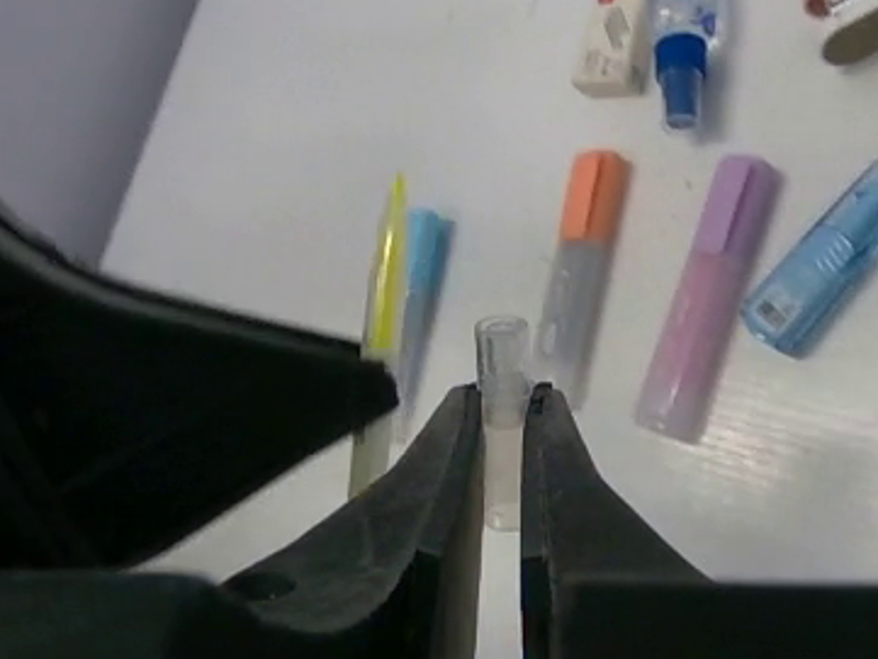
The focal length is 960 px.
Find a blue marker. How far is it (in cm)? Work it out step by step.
Pixel: (806, 288)
Edge pixels: (810, 230), (865, 273)
Span in pixels = √((865 - 810)² + (273 - 230)²) = 70 px
True span ≈ 2.6 cm
Distance = focal length × true span / span in pixels = 960 × 2.6 / 70 = 35.7 cm
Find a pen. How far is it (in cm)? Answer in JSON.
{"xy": [385, 288], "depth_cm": 24.7}
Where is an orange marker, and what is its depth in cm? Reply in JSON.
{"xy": [597, 190], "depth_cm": 42.5}
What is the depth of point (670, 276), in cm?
40.4
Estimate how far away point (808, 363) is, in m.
0.355
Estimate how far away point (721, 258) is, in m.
0.377
